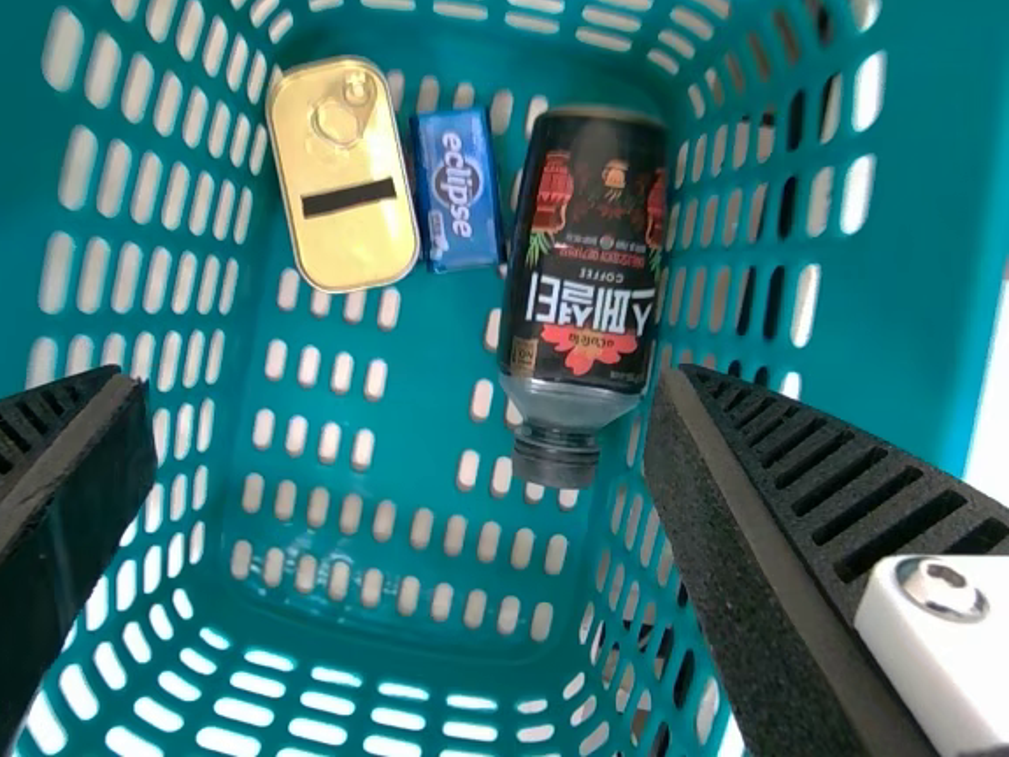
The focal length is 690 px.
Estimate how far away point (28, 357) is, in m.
0.212
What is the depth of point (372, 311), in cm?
35.5
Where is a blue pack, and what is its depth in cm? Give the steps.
Position in the image: (460, 188)
Endpoints: (446, 110), (466, 267)
Size in pixels = √((466 − 446)² + (267 − 110)²) = 158 px
Actual size ≈ 7.6 cm
Distance from the camera = focal length × actual size ÷ size in pixels = 690 × 7.6 ÷ 158 = 33.2 cm
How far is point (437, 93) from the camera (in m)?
0.347
